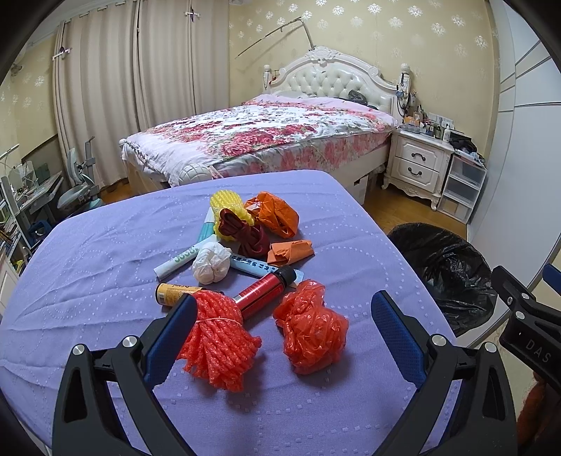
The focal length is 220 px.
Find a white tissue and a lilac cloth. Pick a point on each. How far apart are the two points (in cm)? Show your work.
White tissue: at (211, 265), depth ≈ 20.7 cm
Lilac cloth: at (349, 407), depth ≈ 11.8 cm
Difference across the image ≈ 15.9 cm
Depth difference = 20.7 − 11.8 = 8.9 cm
Total distance = √(difference across the image² + depth difference²) = √(15.9² + 8.9²) = 18.2 cm
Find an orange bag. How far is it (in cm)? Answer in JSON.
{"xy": [314, 331], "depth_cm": 13.3}
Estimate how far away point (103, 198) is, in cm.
189.6
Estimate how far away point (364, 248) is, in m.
0.25
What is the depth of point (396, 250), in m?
0.25
